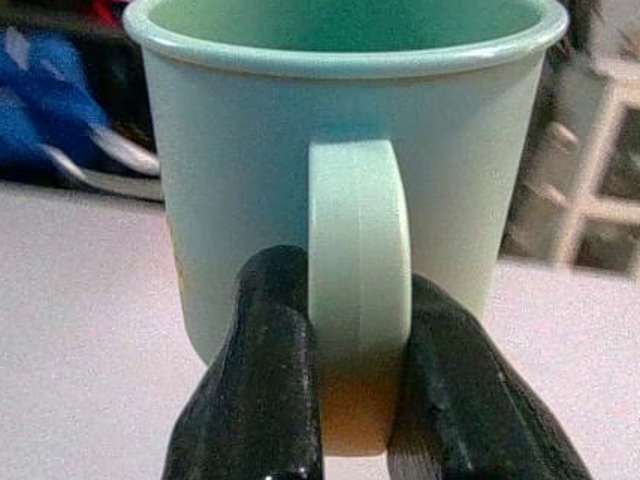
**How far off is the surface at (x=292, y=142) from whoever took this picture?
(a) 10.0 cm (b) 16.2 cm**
a

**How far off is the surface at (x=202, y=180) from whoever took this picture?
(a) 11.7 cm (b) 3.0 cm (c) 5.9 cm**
a

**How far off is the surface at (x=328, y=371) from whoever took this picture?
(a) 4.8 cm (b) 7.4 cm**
b

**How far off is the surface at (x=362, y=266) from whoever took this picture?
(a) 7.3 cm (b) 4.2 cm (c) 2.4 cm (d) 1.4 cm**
a

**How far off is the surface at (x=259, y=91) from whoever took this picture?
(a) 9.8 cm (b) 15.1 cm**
a

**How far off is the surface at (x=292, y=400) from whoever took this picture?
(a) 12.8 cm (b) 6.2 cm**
b

